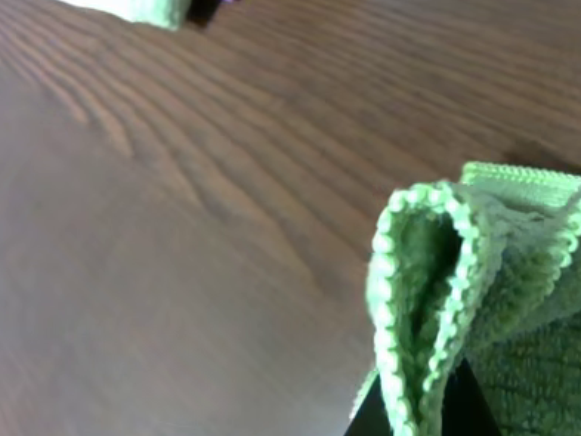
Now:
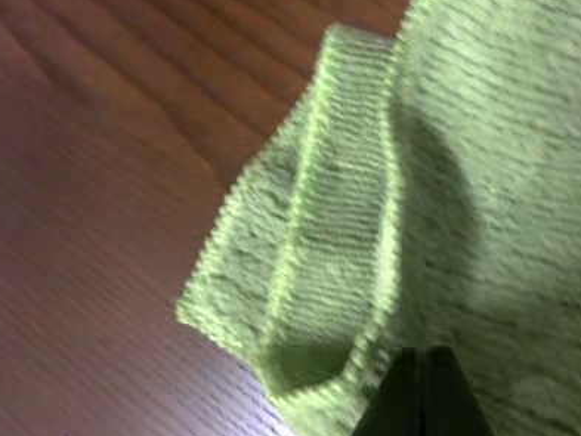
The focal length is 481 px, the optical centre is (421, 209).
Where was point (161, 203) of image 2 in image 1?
[270, 298]
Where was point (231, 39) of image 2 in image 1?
[333, 172]
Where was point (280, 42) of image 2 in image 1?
[369, 173]
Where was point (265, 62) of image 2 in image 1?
[357, 189]
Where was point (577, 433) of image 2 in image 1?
out of view
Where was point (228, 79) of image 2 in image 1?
[329, 201]
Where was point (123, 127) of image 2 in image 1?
[248, 238]
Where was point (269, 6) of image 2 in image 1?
[363, 148]
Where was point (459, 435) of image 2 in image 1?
on the gripper
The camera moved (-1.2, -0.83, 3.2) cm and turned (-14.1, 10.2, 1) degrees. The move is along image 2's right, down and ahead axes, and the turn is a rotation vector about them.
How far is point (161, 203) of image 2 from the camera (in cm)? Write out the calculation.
Match in image 1: (270, 298)
Lens distortion: small
With the camera's turn undone = (270, 298) rotated by (14.1, -10.2, -1) degrees = (173, 184)
Disparity in y = 184 − 203 = -19 px
Pixels from centre = 184 − 209 = -25 px
Depth = (focal length × move down − pixels from centre × move ahead) ÷ disparity = (481 × (-0.83) − (-25) × 3.2) ÷ (-19) = (-399.23 − (-80)) ÷ (-19) = -319.23 ÷ (-19) = 16.8 cm
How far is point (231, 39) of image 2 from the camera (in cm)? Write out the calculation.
Match in image 1: (333, 172)
Lens distortion: small
With the camera's turn undone = (333, 172) rotated by (14.1, -10.2, -1) degrees = (231, 45)
Disparity in y = 45 − 39 = 6 px, too small to triangulate
Depth ≈ 16.9 cm
